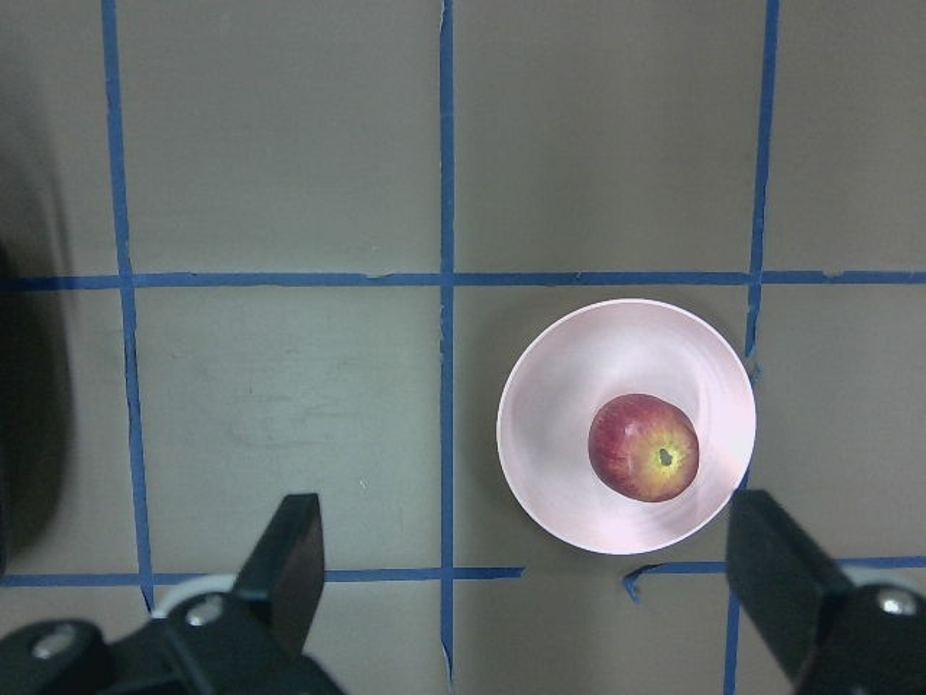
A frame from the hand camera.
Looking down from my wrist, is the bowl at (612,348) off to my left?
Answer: no
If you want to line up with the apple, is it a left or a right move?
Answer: right
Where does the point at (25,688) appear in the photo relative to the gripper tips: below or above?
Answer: below
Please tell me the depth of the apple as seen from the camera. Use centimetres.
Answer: 46.5 cm
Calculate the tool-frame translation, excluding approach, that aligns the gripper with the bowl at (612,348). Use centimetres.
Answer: right by 8.6 cm / down by 3.8 cm
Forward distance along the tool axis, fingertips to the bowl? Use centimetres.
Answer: 36.2 cm
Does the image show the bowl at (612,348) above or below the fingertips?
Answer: above
